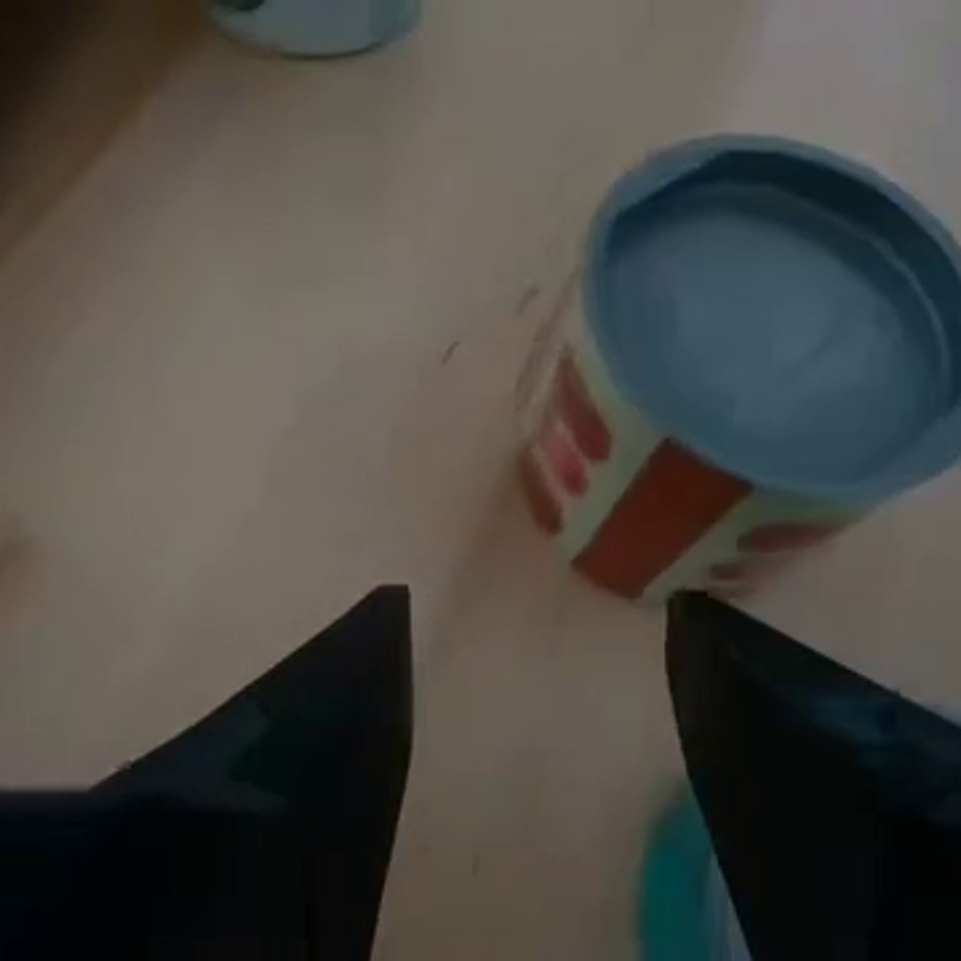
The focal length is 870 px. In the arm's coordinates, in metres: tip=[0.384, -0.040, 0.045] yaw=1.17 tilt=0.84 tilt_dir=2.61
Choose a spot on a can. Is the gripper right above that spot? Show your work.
Can: pixel (759, 377)
Going straight down, the gripper lands at: (494, 729)
Error right in the image ≈ 0.031 m
Error up in the image ≈ 0.040 m
Image right, in the arm's axes = (cos(yaw), sin(yaw)) = (cos(1.17), sin(1.17)) = (0.390, 0.921)
Image up, in the arm's axes = (-sin(yaw), cos(yaw)) = (-0.921, 0.390)
Move = error right × image right + error up × image up = 0.031 × (0.390, 0.921) + 0.040 × (-0.921, 0.390) = (-0.025, 0.044) m
Goal = tip + move = (0.384, -0.040) + (-0.025, 0.044) = (0.359, 0.004) m
Distance to move = √((-0.025)² + 0.044²) = 0.051 m
Lined up (within 0.02 m)? 0.051 ≥ 0.02, so no
